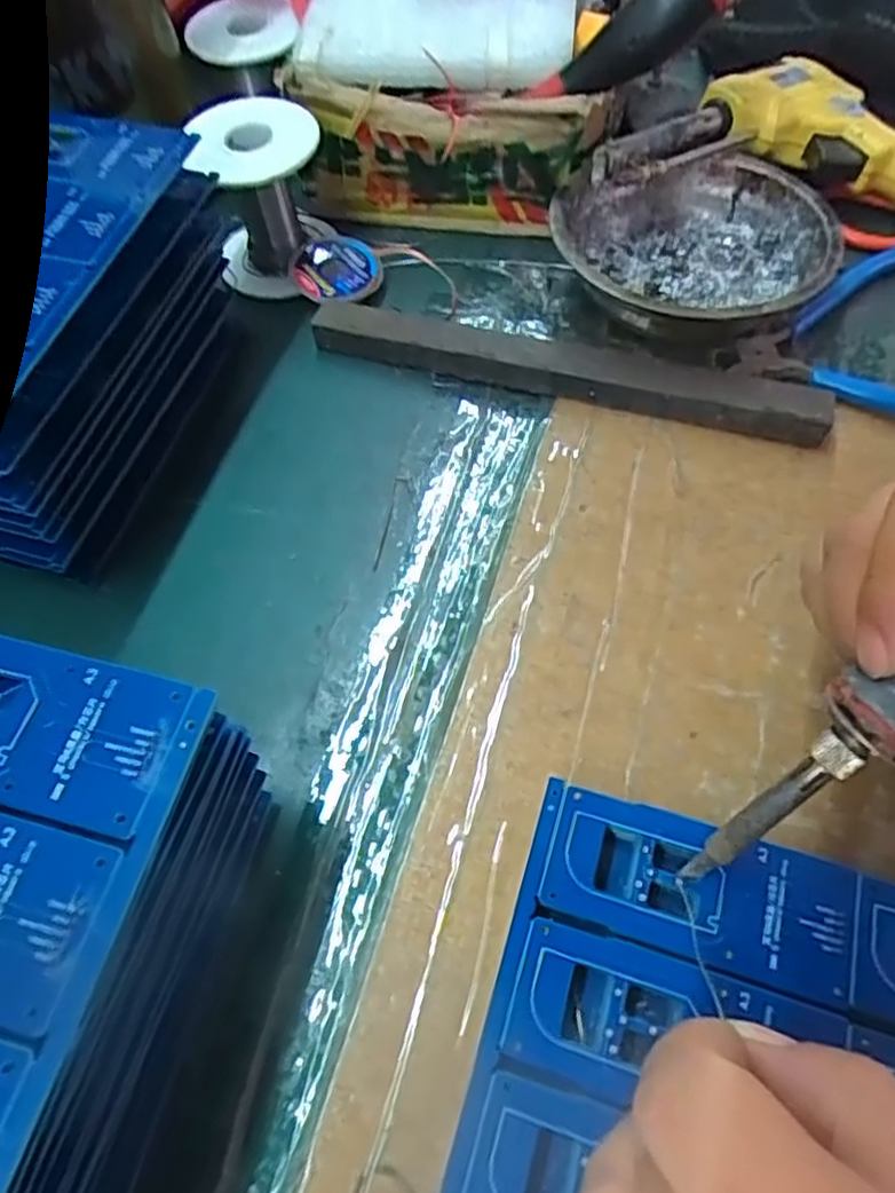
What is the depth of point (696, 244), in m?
0.330
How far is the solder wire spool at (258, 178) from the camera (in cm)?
37.7
